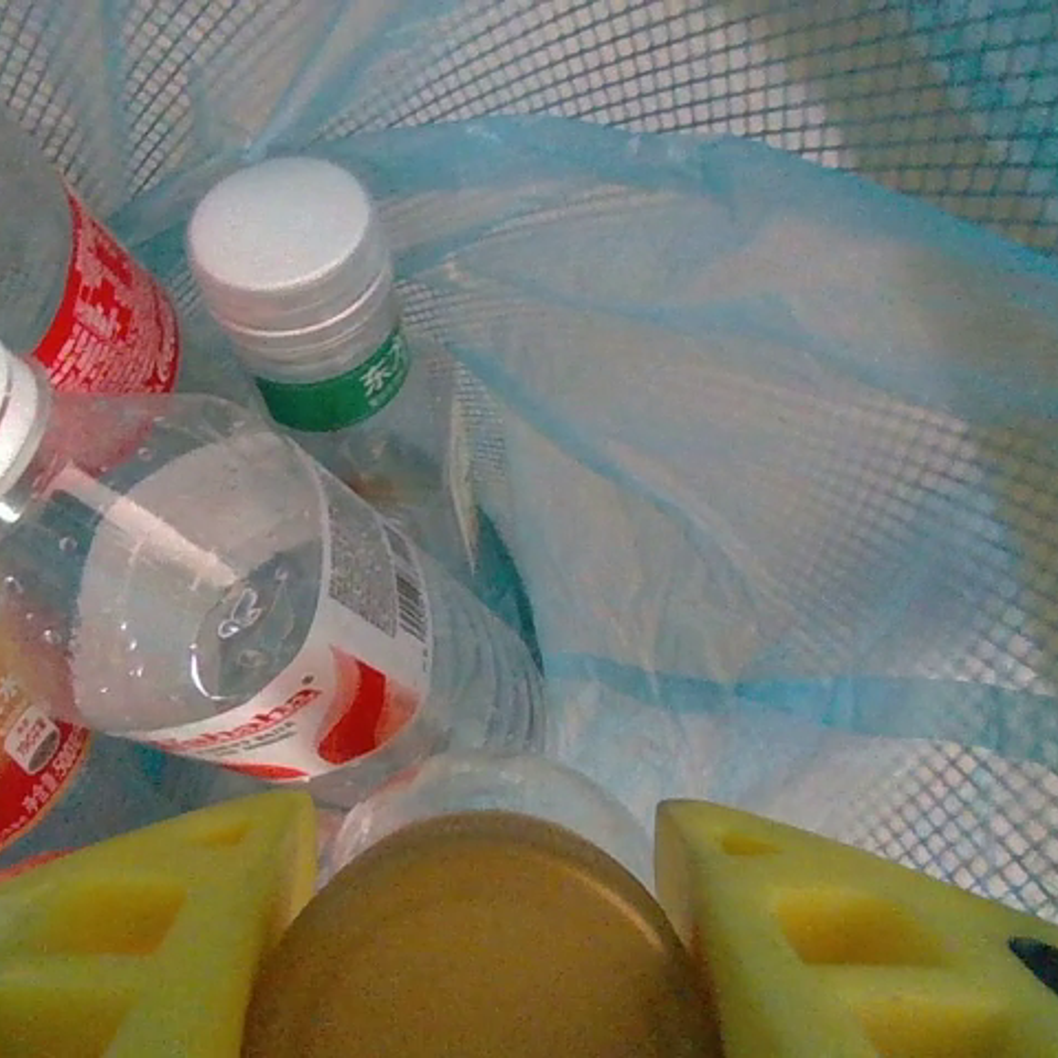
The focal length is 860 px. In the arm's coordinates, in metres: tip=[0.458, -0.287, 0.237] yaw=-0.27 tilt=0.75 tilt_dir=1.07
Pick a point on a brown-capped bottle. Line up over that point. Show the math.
Brown-capped bottle: pixel (470, 973)
Going straight down, the gripper lands at: (481, 842)
Gap right in the picture ≈ -0.007 m
Gap up in the picture ≈ -0.006 m
Picture right, in the arm's axes = (cos(yaw), sin(yaw)) = (cos(-0.27), sin(-0.27)) = (0.964, -0.267)
Picture up, in the arm's axes = (-sin(yaw), cos(yaw)) = (0.267, 0.964)
Move = gap right × picture right + gap up × picture up = -0.007 × (0.964, -0.267) + (-0.006) × (0.267, 0.964) = (-0.008, -0.004) m
Target = tip + move = (0.458, -0.287) + (-0.008, -0.004) = (0.450, -0.291) m
Length of the move = √((-0.008)² + (-0.004)²) = 0.009 m
Lined up to begin with (within 0.02 m)? 0.009 < 0.02, so yes
